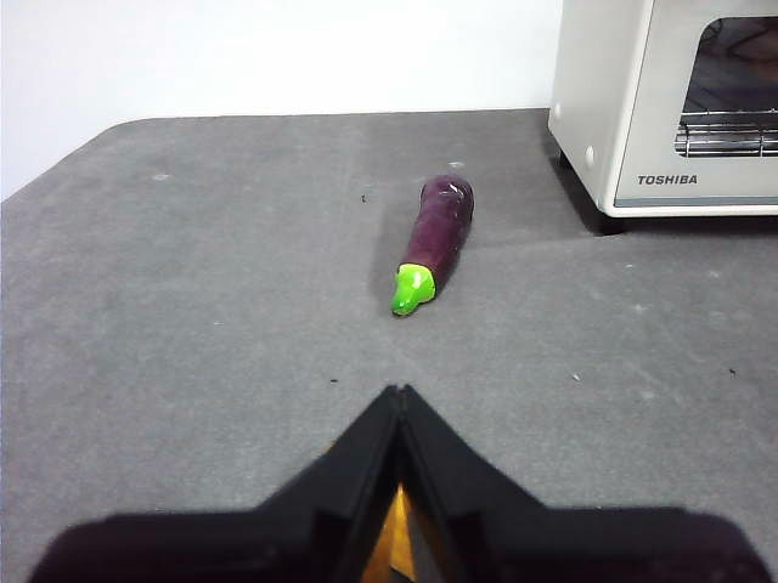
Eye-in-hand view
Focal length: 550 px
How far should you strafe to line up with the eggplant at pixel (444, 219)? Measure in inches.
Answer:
right: 1.3
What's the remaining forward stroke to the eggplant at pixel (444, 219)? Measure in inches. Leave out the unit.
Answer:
11.4
